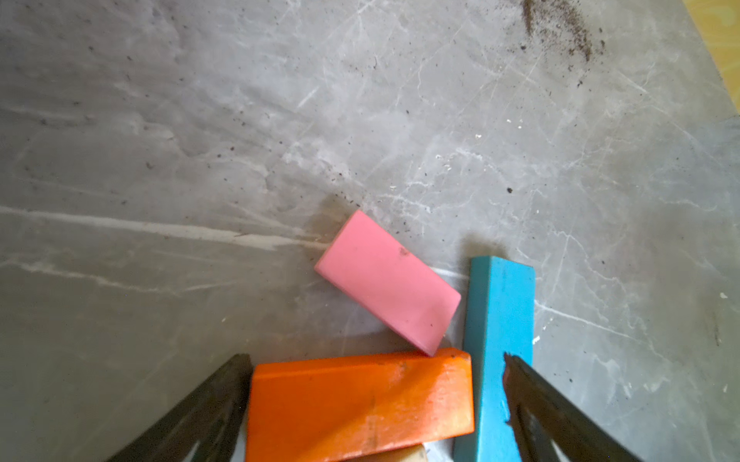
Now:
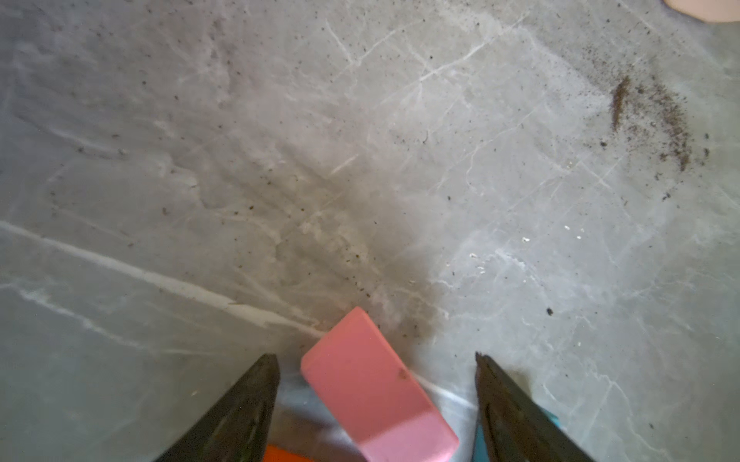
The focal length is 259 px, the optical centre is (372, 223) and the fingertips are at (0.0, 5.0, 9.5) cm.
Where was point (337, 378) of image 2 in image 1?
[350, 263]
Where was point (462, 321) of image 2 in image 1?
[442, 211]
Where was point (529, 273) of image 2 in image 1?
[487, 163]
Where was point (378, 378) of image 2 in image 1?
[385, 257]
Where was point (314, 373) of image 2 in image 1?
[329, 266]
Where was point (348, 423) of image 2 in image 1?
[368, 299]
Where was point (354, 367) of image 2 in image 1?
[362, 250]
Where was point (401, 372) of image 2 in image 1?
[402, 250]
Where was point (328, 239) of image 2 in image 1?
[311, 164]
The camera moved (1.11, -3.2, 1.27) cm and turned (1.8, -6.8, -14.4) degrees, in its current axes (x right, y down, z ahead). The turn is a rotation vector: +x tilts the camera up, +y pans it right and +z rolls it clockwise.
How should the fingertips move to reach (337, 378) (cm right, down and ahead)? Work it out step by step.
Match in image 1: (350, 263)
Lens distortion: small
Corrected for the turn = (350, 263) rotated by (-1.8, 6.8, 14.4) degrees = (370, 268)
Disparity in y = 268 - 378 = -110 px
Pixels from centre = 268 - 223 = 45 px
Depth = (focal length * move down - pixels from centre * move ahead) / disparity = (259 * (-3.2) - 45 * 1.27) / (-110) = (-828.8 - 57.15) / (-110) = -885.95 / (-110) = 8.1 cm
Right of the camera: about -1.1 cm
Down from the camera: about 4.5 cm
Offset = (right, down, depth) - fingertips = (-1.1, 4.5, 8.1) - (0.0, 5.0, 9.5) = (-1.1, -0.5, -1.4) cm
Is that point where the fingertips would close? maybe
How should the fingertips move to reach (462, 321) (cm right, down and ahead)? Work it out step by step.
Match in image 1: (442, 211)
Lens distortion: small, but non-square pixels can throw off triangulation
Estimated depth: about 11.8 cm
Right of the camera: about 4.1 cm
Down from the camera: about 4.2 cm
Offset = (right, down, depth) - fingertips = (4.1, 4.2, 11.8) - (0.0, 5.0, 9.5) = (4.1, -0.8, 2.3) cm
Is that point where the fingertips would close? no
